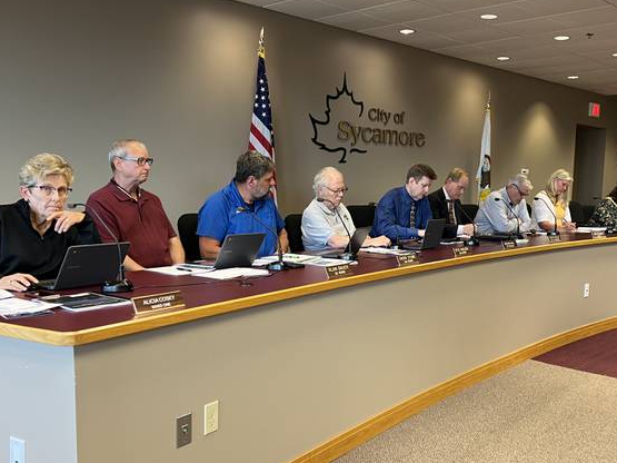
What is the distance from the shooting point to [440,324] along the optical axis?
3659mm

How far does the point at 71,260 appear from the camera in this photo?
2.29 meters

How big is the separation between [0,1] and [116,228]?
215cm

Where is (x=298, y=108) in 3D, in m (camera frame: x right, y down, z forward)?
(-0.09, -1.16, 6.30)

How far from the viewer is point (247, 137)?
5923mm

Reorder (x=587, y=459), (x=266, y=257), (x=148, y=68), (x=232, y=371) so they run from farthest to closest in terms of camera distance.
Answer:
(x=148, y=68) > (x=266, y=257) > (x=587, y=459) > (x=232, y=371)

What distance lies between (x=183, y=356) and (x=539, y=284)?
3237mm

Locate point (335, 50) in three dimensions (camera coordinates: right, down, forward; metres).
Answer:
(0.27, -1.79, 6.59)

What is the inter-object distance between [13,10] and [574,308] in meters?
4.59

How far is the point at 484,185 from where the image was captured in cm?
839

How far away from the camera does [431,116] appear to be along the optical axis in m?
7.80

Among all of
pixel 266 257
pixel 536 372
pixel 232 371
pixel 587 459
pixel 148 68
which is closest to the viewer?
pixel 232 371

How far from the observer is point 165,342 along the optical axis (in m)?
2.12

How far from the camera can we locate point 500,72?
8735mm

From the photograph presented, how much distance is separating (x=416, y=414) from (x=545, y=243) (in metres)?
1.93

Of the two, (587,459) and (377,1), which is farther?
(377,1)

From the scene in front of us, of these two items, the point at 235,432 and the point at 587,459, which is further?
the point at 587,459

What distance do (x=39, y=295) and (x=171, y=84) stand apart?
336cm

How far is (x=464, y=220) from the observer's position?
6.50 meters

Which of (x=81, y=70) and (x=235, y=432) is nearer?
(x=235, y=432)

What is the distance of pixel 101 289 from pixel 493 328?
266 cm

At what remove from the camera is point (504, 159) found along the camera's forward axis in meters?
8.87

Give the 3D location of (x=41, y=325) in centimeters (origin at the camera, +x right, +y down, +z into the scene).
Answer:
(-74, 26, 187)
